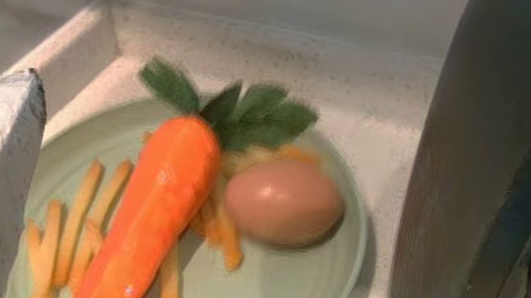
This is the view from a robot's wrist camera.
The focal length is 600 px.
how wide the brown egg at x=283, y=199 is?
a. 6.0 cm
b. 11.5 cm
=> a.
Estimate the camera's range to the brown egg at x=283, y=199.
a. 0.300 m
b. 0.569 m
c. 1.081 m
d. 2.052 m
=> a.
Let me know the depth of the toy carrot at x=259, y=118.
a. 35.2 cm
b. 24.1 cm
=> a.
